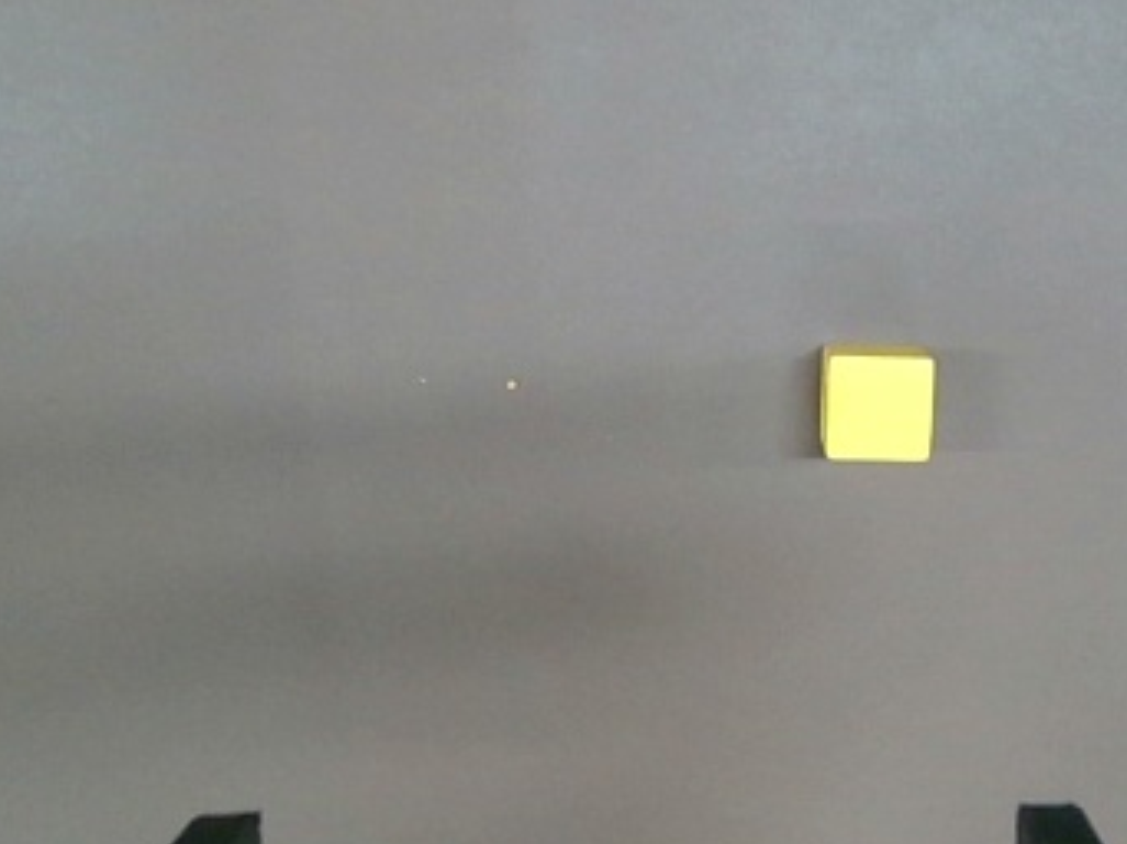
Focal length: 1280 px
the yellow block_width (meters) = 0.053
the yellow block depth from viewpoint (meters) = 0.607
